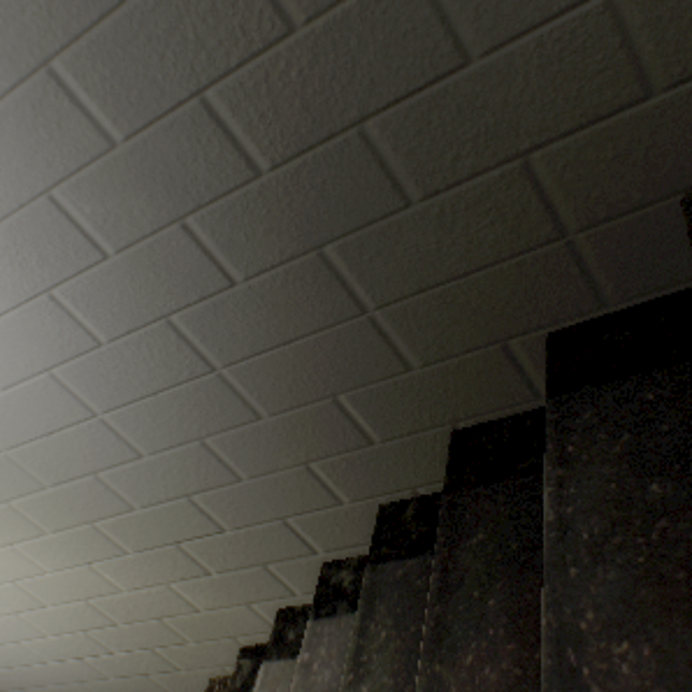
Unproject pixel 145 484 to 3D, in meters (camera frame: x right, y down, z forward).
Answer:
(-0.53, 0.36, 2.00)

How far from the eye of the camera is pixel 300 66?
1111 millimetres

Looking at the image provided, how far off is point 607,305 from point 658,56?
0.44 meters

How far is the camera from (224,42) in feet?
3.65

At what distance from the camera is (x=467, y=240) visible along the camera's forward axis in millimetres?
1260

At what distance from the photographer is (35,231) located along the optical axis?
1.46 metres

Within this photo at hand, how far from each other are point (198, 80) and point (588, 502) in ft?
2.85

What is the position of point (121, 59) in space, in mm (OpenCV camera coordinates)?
(-355, -457, 1166)

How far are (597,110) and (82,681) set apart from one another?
9.91ft

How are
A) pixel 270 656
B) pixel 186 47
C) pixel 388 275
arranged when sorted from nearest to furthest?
pixel 186 47, pixel 388 275, pixel 270 656

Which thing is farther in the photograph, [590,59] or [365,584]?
[365,584]

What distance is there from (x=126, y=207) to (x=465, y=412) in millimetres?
783

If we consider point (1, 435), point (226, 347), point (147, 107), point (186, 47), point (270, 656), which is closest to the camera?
point (186, 47)

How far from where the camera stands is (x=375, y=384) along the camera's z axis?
155 centimetres

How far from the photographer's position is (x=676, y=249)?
1.19m

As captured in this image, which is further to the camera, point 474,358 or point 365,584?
point 365,584

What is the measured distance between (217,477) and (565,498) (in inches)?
41.4

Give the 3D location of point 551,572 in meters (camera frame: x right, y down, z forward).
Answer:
(0.28, 0.30, 1.01)

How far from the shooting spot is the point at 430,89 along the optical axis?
3.58 ft

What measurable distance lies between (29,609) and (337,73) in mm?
2383

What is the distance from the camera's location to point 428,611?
130 cm

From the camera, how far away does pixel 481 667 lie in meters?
1.17

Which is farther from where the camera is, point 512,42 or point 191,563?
point 191,563
